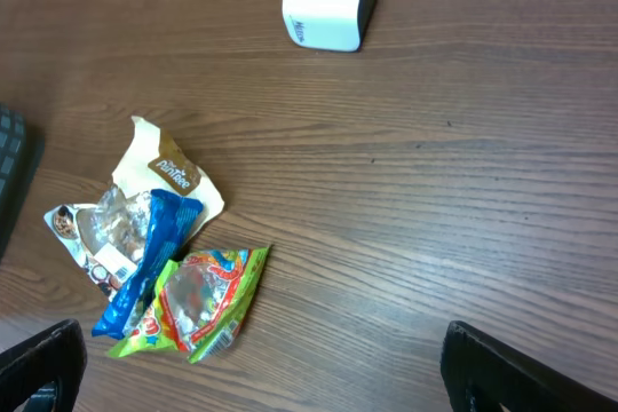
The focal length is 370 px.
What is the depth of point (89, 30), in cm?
66.8
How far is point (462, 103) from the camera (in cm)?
36.4
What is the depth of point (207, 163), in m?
0.479
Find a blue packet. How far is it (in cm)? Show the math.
Position in the image: (174, 210)
Endpoints: (117, 338), (178, 196)
Apparent size = √((178 - 117)² + (338 - 196)²) = 155 px
Actual size ≈ 18.6 cm
Depth = focal length × actual size / apparent size = 370 × 18.6 / 155 = 44.4 cm
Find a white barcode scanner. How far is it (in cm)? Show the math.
Position in the image: (326, 23)
Endpoints: (286, 25), (366, 25)
Apparent size = 366 - 286 = 80 px
Actual size ≈ 9.0 cm
Depth = focal length × actual size / apparent size = 370 × 9.0 / 80 = 41.6 cm
